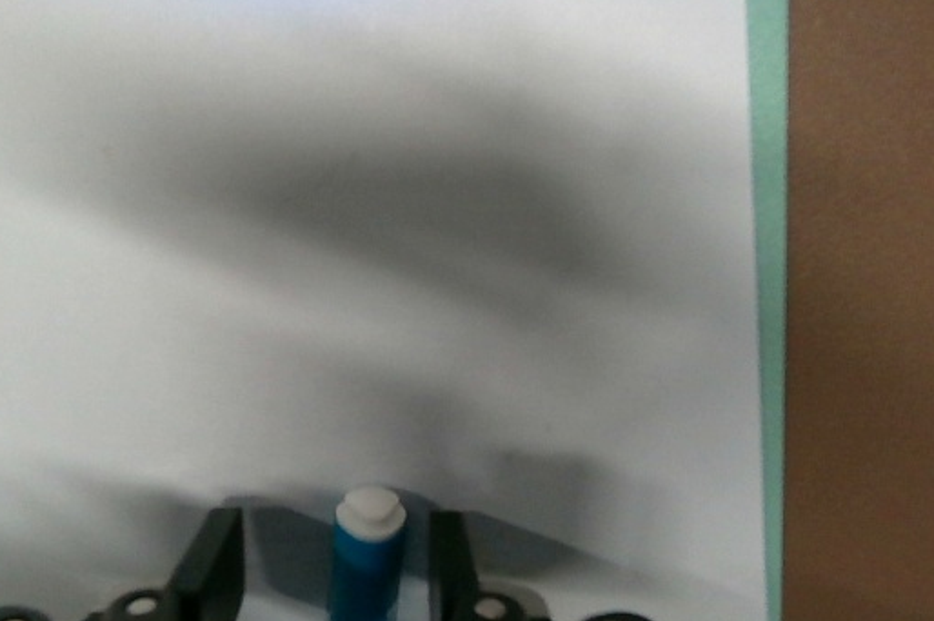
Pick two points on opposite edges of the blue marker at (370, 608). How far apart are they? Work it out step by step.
Actual size ≈ 1.5 cm
Edges: (330, 606), (395, 610)
Size in pixels = √((395 - 330)² + (610 - 606)²) = 65 px
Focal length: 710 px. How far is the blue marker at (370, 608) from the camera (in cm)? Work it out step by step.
Depth = focal length · actual size / size in pixels = 710 · 1.5 / 65 = 16.4 cm
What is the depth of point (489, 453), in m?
0.15
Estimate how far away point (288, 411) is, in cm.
15.5
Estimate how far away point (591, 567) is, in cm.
15.9
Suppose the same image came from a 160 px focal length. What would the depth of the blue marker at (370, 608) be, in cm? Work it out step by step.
Depth = focal length · actual size / size in pixels = 160 · 1.5 / 65 = 3.7 cm
